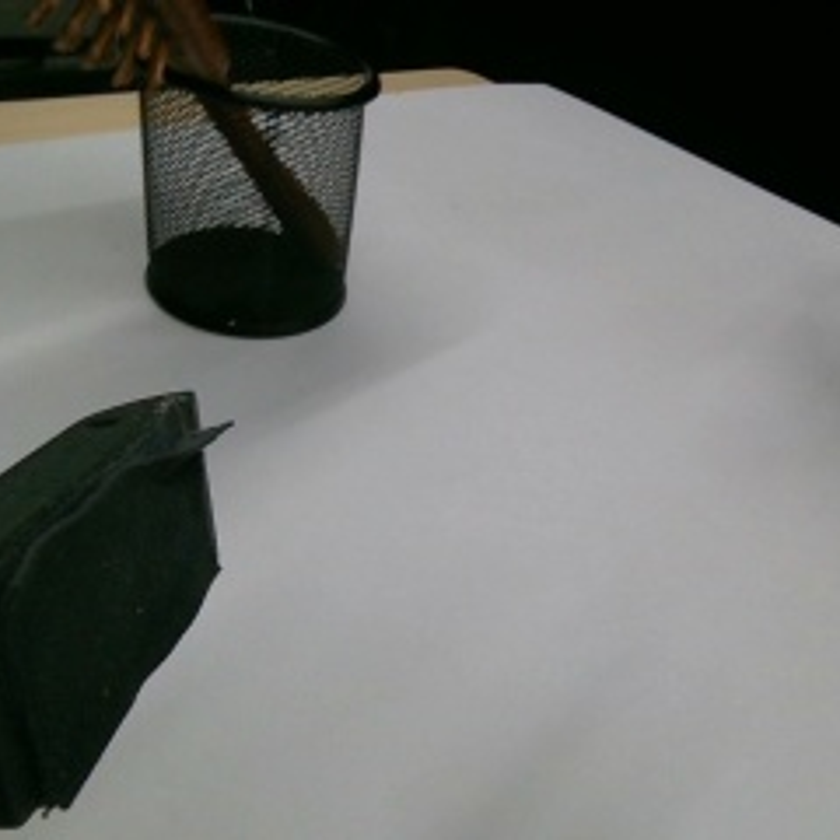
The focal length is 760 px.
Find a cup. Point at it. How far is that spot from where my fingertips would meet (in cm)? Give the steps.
Where the fingertips would meet: at (601, 463), depth ≈ 11.2 cm
Cup: at (183, 173), depth ≈ 26.1 cm
Forward = object depth − fingertip depth = 26.1 − 11.2 = 14.9 cm
Right of the fingertips ≈ -13.0 cm
Down from the fingertips ≈ -9.2 cm
Straight-line distance = √(forward² + right² + down²) = √(14.9² + (-13.0)² + (-9.2)²) = 21.8 cm
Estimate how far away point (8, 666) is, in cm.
5.9
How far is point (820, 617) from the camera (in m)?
0.267
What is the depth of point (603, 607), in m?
0.245
